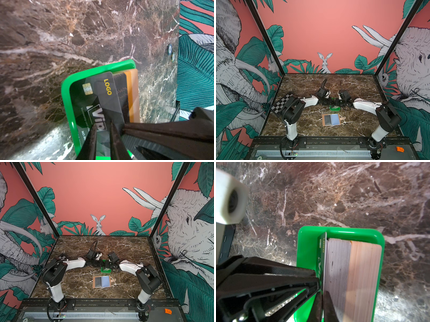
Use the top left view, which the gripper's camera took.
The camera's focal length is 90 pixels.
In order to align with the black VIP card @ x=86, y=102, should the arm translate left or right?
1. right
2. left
2. left
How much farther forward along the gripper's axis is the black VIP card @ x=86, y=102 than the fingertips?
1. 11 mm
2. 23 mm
1. 11 mm
